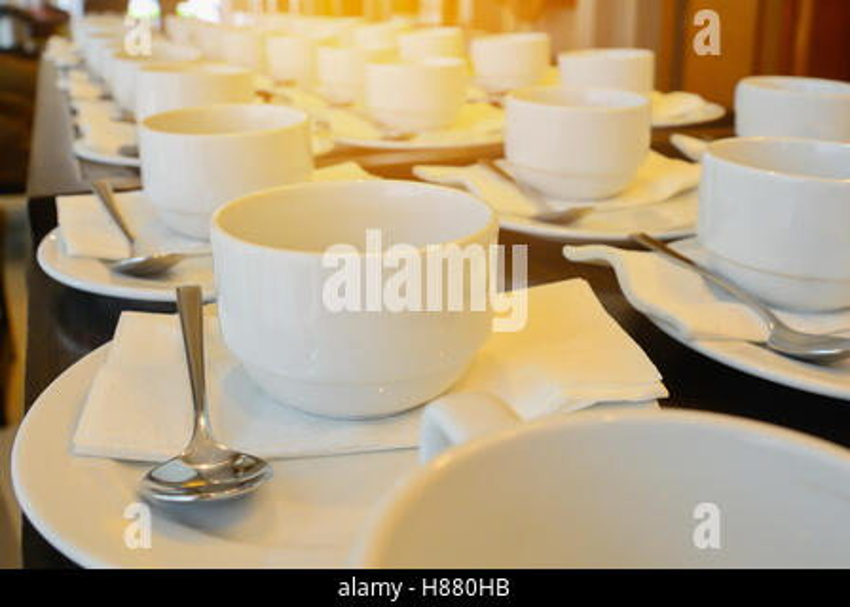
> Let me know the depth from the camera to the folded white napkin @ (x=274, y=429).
~0.435 m.
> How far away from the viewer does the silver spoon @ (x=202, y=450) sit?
~0.415 m.
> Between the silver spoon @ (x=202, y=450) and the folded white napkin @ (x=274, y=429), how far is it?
~0.027 m.
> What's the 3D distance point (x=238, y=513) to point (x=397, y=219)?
~0.136 m.
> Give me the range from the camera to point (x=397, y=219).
~0.496 m.
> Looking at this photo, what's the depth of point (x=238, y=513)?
~0.398 m.
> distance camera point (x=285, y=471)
~0.418 m.
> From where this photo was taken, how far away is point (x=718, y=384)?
~0.486 m.
